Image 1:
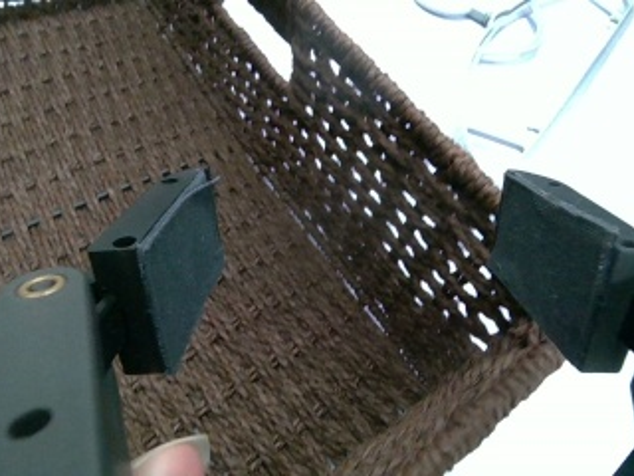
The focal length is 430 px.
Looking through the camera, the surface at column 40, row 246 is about 9 inches away.
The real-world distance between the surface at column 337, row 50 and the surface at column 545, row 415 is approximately 8 inches.
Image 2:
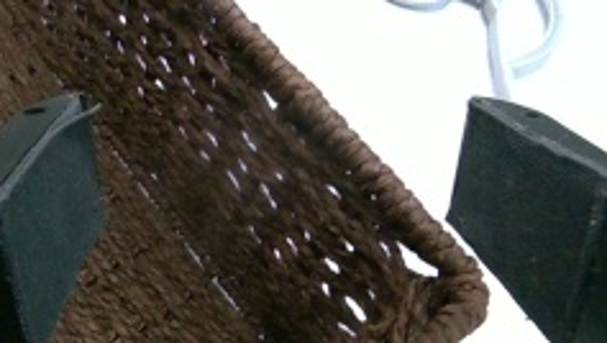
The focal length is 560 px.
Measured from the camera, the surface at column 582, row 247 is 3 inches away.
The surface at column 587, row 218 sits 3 inches from the camera.
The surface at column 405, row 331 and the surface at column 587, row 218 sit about 2 inches from each other.
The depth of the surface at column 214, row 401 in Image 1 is 8 inches.
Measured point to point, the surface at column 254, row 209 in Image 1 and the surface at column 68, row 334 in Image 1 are 8 inches apart.
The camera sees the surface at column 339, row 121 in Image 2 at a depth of 5 inches.
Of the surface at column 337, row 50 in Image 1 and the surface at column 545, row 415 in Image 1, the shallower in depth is the surface at column 337, row 50 in Image 1.
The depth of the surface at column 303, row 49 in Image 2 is 12 inches.
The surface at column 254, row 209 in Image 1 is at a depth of 10 inches.
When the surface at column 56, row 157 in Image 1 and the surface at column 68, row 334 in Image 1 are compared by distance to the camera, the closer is the surface at column 68, row 334 in Image 1.
